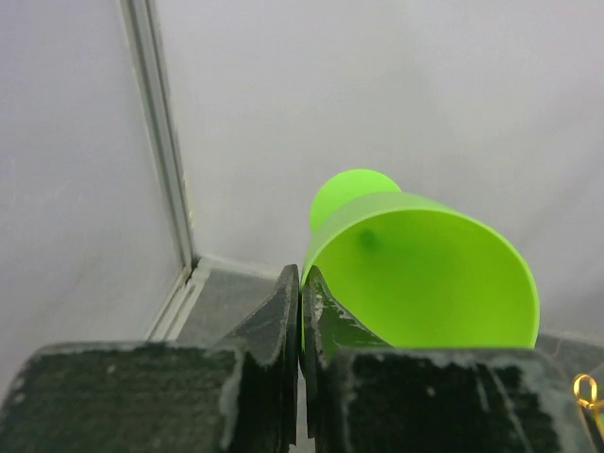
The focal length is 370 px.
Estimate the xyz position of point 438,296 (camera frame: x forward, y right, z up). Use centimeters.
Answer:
(16.5, 5.9, -3.2)

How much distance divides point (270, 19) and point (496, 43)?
268 millimetres

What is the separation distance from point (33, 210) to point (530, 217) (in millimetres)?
635

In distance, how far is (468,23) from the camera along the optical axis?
0.41 metres

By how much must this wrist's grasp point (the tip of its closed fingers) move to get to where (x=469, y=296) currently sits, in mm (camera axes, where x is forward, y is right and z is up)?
(1, 68, -10)

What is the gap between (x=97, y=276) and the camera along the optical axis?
51.1 centimetres

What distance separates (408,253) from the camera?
0.577 ft

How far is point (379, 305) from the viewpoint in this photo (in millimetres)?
182

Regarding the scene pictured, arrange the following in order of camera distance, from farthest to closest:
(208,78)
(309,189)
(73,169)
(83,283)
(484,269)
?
(309,189)
(208,78)
(83,283)
(73,169)
(484,269)

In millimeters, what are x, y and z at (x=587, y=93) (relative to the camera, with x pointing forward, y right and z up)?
(421, 323, 153)

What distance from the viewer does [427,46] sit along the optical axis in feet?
1.41

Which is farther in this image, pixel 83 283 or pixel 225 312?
pixel 225 312

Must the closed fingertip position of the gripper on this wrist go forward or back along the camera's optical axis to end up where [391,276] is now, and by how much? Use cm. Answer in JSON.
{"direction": "forward", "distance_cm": 3.5}

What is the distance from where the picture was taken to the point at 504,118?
45.9 centimetres

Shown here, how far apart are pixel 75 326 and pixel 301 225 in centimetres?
36.9

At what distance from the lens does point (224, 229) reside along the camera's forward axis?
0.72 metres

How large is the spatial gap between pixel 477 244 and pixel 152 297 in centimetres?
66.1

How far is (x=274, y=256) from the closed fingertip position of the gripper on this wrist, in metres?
0.58

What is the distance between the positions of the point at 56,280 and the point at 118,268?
0.12m

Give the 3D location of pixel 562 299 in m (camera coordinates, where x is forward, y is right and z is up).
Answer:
(0.626, 0.437, -0.127)

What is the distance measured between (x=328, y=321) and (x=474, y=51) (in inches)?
17.39

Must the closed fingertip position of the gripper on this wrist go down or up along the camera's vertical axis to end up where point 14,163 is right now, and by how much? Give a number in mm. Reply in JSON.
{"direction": "up", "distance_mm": 79}

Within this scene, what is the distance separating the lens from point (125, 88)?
48.9 centimetres

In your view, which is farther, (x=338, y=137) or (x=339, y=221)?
(x=338, y=137)

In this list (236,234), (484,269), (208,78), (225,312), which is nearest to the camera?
(484,269)

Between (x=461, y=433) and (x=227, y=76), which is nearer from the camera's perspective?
(x=461, y=433)

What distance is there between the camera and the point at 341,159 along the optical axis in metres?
0.55
